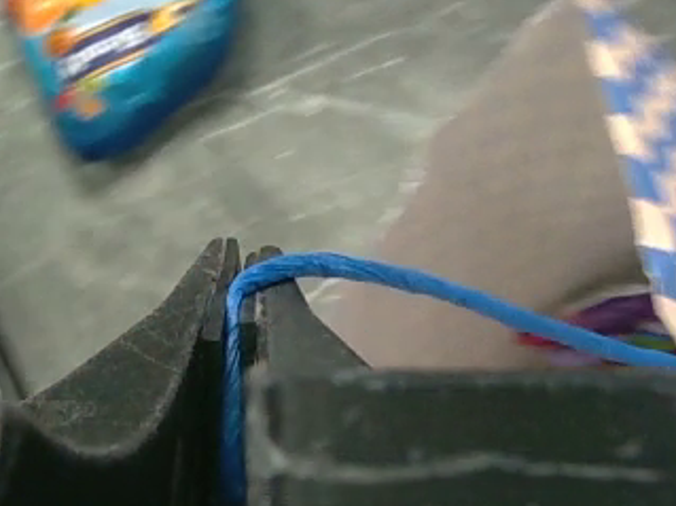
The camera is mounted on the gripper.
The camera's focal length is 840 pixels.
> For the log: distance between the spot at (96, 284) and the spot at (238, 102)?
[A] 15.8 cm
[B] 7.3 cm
A
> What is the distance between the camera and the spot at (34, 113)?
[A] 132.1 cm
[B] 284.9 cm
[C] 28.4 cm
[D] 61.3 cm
D
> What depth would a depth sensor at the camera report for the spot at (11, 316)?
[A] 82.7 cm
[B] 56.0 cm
B
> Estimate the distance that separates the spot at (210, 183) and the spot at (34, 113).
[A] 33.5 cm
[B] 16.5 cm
B
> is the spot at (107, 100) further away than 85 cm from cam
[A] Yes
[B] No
B
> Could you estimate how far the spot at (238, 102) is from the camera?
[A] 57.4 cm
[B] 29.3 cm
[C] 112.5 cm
A
